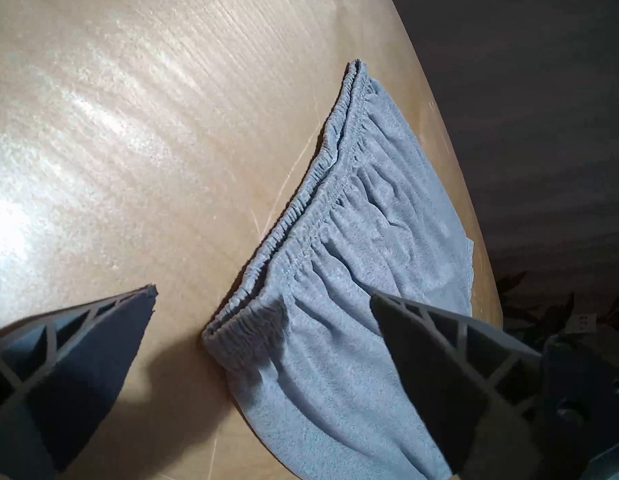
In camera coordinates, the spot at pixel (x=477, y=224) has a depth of 67.4 cm.
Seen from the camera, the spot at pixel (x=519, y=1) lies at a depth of 75.2 cm.
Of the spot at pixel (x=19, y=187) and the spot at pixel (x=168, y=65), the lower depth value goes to the spot at pixel (x=19, y=187).
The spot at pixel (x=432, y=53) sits 94.0 cm from the camera.
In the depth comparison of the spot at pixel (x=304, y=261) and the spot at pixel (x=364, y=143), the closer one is the spot at pixel (x=304, y=261).
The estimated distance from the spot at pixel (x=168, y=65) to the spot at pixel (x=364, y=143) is 17.3 cm.
